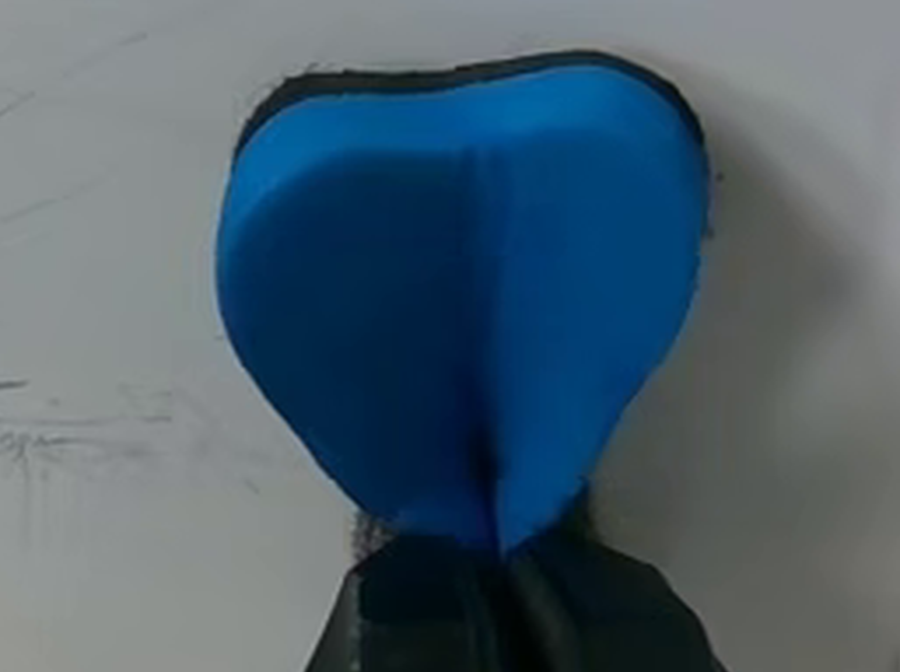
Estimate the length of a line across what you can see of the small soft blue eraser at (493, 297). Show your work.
True span ~ 2.7 cm
Endpoints: (213, 270), (684, 317)
Span in pixels = sqrt((684 - 213)**2 + (317 - 270)**2) = 473 px
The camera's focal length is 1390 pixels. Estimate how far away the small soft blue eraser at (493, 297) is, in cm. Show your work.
Depth = focal length * true span / span in pixels = 1390 * 2.7 / 473 = 7.9 cm
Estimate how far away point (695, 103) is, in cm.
8.7
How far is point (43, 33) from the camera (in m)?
0.092
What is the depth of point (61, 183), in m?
0.100
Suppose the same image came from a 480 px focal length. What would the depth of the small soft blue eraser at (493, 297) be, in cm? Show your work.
Depth = focal length * true span / span in pixels = 480 * 2.7 / 473 = 2.7 cm
